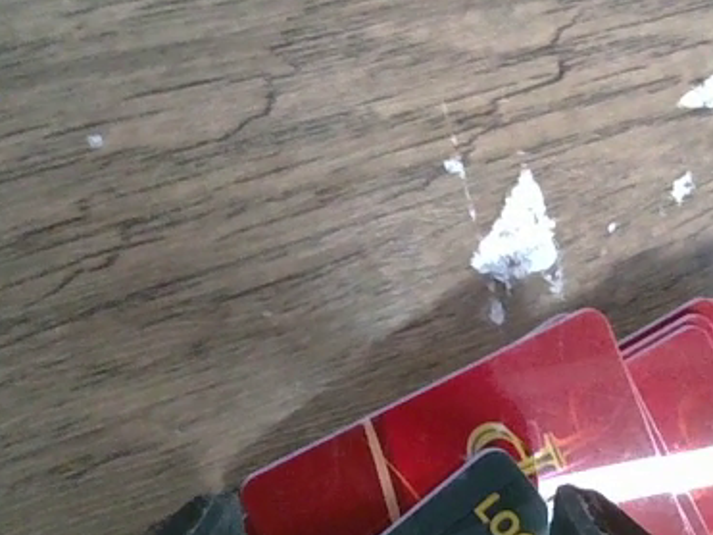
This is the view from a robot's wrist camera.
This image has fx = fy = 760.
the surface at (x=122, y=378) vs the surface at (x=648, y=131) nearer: surface at (x=122, y=378)
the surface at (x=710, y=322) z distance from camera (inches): 4.2
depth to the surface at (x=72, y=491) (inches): 3.7
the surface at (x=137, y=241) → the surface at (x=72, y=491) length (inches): 1.2
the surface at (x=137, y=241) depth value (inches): 3.7
